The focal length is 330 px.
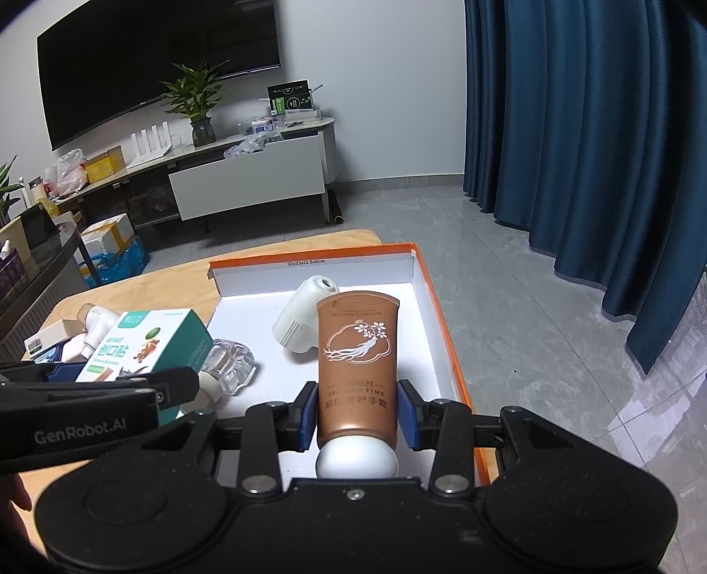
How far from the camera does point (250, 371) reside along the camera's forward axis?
26.3 centimetres

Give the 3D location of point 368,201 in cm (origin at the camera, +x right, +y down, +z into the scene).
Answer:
(6.4, -55.2, 160.5)

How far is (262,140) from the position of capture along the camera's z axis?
1103mm

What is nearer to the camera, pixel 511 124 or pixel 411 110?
pixel 511 124

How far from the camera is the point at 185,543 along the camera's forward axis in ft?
0.118

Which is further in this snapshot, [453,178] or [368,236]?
[453,178]

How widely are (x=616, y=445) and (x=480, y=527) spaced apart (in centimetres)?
76.7

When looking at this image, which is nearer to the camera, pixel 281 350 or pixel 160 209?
pixel 281 350

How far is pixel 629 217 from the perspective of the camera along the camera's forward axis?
666mm

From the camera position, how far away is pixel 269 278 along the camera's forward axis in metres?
0.352

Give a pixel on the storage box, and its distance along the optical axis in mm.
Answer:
[435, 309], 259 mm

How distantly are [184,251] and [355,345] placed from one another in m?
1.487

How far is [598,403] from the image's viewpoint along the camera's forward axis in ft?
1.957

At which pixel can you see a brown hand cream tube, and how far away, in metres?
(357, 353), 0.142 metres

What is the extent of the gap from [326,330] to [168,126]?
1696 mm

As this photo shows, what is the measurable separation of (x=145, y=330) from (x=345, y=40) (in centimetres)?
162.8

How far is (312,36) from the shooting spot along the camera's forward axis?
1.130 m

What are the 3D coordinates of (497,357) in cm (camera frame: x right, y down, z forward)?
(35.0, 12.0, 75.3)

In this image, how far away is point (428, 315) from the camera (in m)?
0.280
